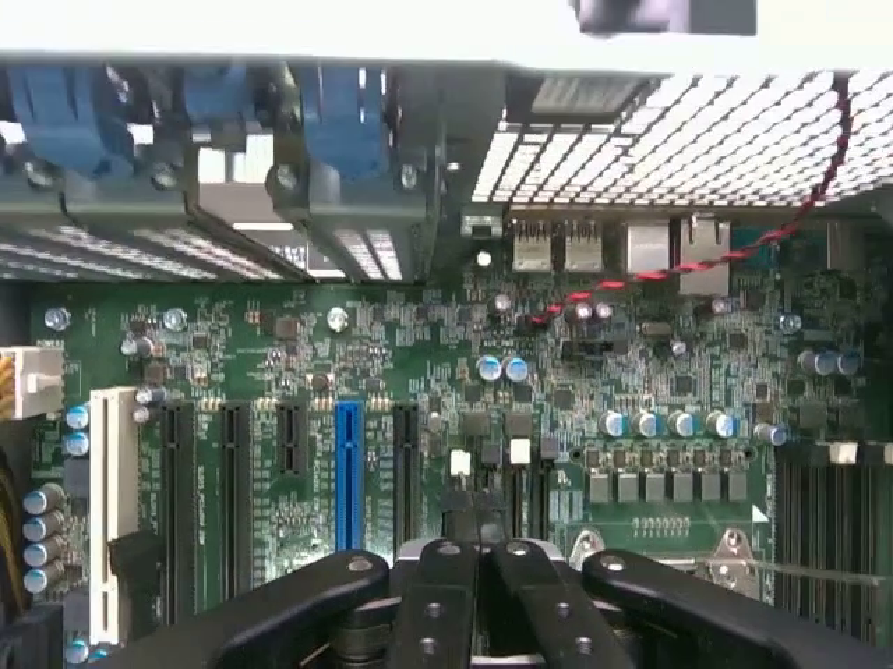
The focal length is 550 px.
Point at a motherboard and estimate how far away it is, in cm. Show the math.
Pixel: (302, 421)
Opposite edges: (35, 465), (870, 412)
Size in the image = sqrt((870 - 35)^2 + (465 - 412)^2) = 837 px
Physical size ≈ 31.0 cm
Distance from the camera = focal length * physical size / size in the image = 550 * 31.0 / 837 = 20.4 cm
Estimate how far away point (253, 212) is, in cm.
10.3
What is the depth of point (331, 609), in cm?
8.9
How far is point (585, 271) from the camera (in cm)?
19.0
